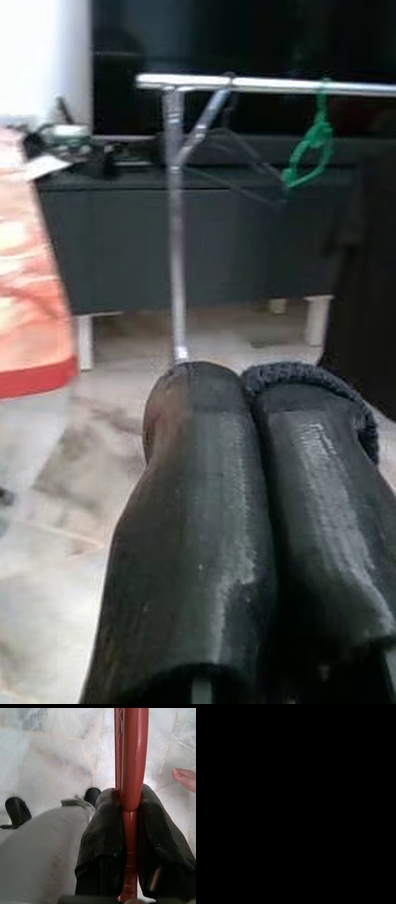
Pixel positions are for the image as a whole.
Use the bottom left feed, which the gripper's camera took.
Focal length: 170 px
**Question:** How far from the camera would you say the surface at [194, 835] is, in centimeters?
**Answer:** 68.7

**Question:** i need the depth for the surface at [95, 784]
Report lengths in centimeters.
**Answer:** 64.2

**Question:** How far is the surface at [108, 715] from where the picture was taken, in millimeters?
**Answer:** 622

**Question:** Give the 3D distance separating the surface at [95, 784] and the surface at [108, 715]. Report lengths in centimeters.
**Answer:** 27.0

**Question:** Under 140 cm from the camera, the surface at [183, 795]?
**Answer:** yes

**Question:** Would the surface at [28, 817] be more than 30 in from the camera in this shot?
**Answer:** no

